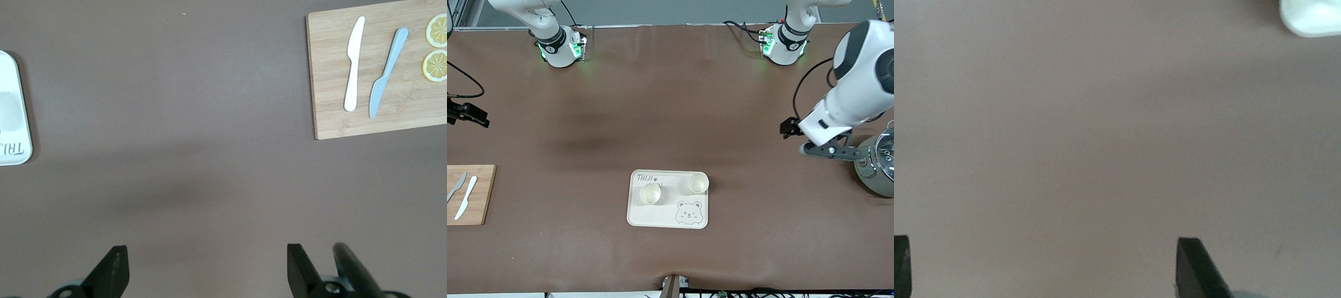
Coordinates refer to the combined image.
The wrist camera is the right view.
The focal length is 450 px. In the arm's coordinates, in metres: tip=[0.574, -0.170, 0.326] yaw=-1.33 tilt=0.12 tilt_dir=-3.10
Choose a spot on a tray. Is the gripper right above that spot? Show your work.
Tray: pixel (1301, 4)
Spot straight below the gripper: (1069, 86)
Gap right in the image ≈ 0.240 m
Gap up in the image ≈ 0.084 m
Image right, in the arm's axes = (cos(yaw), sin(yaw)) = (cos(-1.33), sin(-1.33)) = (0.238, -0.971)
Image up, in the arm's axes = (-sin(yaw), cos(yaw)) = (0.971, 0.238)
Move = gap right × image right + gap up × image up = 0.240 × (0.238, -0.971) + 0.084 × (0.971, 0.238) = (0.139, -0.213) m
Goal = tip + move = (0.574, -0.170) + (0.139, -0.213) = (0.713, -0.383) m
Distance to move = √(0.139² + (-0.213)²) = 0.254 m
Lined up (within 0.02 m)? 0.254 ≥ 0.02, so no
